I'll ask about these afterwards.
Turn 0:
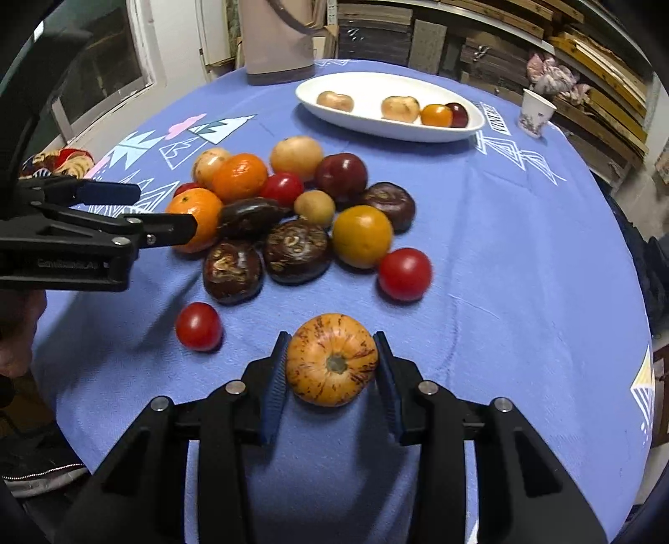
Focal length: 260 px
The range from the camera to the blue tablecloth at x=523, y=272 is 16.1 cm.
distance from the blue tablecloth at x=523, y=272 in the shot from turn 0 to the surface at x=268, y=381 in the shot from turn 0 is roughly 19.5 cm
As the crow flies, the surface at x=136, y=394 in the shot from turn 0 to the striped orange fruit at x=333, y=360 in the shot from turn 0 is 13.2 cm.
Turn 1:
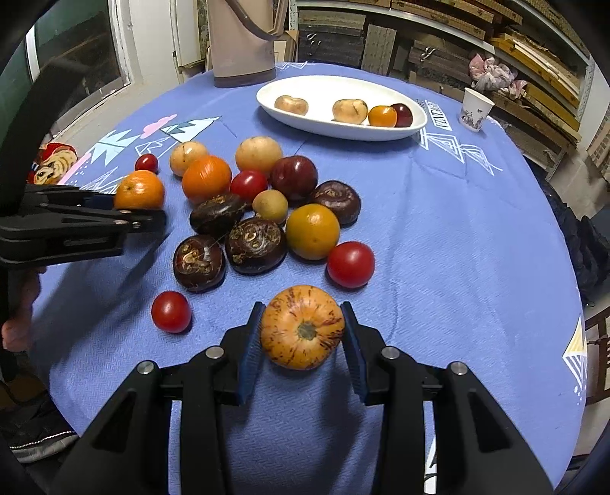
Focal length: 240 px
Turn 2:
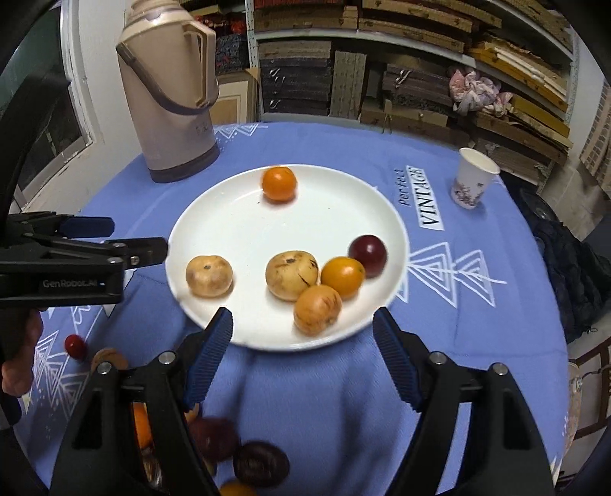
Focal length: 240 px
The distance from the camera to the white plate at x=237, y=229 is 28.3 cm.
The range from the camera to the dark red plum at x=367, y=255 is 20.9 cm.
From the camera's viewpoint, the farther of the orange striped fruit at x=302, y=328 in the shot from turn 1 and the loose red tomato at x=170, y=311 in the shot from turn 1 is the loose red tomato.
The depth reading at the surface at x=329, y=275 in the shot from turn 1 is 16.5 cm.
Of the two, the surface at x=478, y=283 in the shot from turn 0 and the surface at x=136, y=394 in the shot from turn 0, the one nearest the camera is the surface at x=136, y=394 in the shot from turn 0.
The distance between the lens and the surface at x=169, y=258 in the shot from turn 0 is 17.3 cm.
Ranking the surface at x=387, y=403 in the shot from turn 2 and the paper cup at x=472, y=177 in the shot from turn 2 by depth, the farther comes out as the paper cup at x=472, y=177 in the shot from turn 2.
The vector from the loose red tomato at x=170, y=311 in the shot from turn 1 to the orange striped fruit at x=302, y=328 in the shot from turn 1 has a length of 8.4 cm.
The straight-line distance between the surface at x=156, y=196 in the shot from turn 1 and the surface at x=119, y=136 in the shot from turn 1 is 32.9 cm.
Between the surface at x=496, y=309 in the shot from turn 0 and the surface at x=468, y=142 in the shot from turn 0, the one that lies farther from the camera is the surface at x=468, y=142 in the shot from turn 0.
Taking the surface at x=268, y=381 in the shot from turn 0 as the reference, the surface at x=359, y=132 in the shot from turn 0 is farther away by 18.5 cm.
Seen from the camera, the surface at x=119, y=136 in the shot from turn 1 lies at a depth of 30.9 cm.
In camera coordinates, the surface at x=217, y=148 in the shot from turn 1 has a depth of 26.1 cm.
